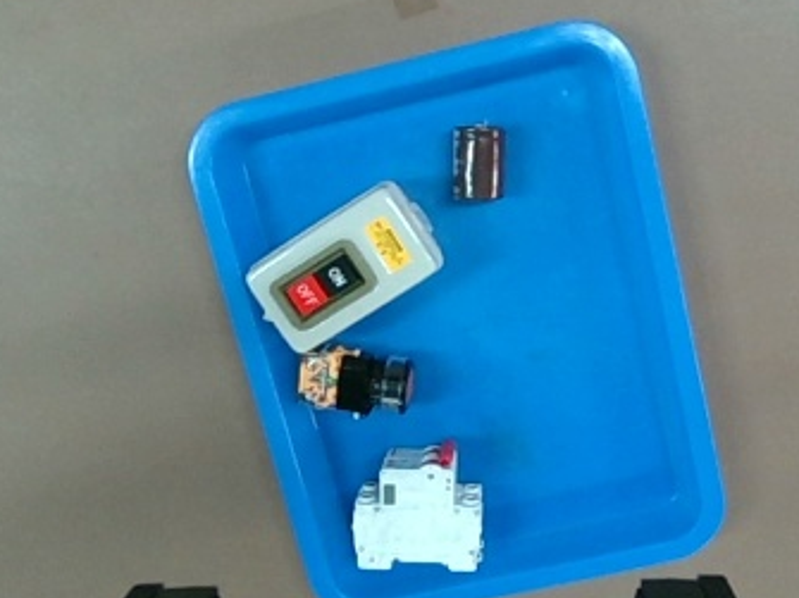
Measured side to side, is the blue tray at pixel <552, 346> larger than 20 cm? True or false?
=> True
